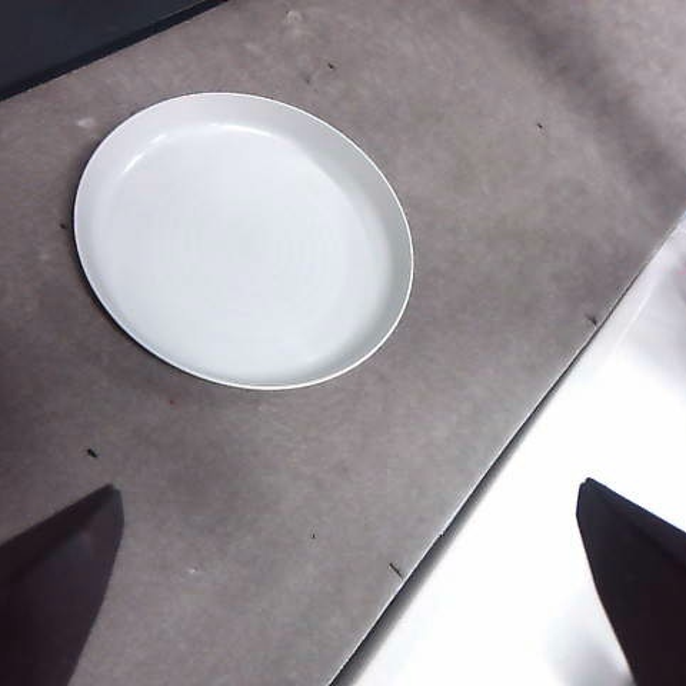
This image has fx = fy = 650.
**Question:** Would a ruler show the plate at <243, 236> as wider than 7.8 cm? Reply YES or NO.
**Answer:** YES.

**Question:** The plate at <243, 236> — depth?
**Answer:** ~37.1 cm.

